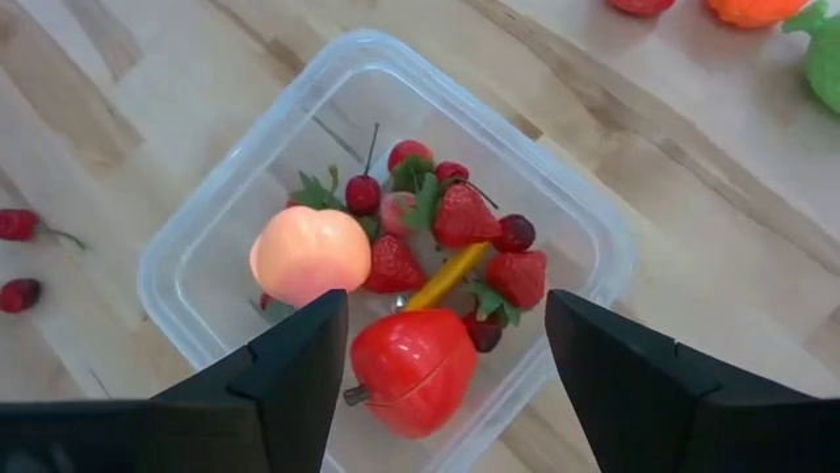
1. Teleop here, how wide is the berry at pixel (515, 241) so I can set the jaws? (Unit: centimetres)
It measures about 1.8 centimetres.
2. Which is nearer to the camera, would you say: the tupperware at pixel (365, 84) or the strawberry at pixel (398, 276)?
The strawberry is the nearer one.
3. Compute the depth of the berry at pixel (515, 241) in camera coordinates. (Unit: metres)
Somewhere near 0.223 metres.
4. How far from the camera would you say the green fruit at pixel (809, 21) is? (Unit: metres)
Depth: 0.224 metres.
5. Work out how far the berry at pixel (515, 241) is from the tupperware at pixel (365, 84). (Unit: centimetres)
They're about 13.8 centimetres apart.
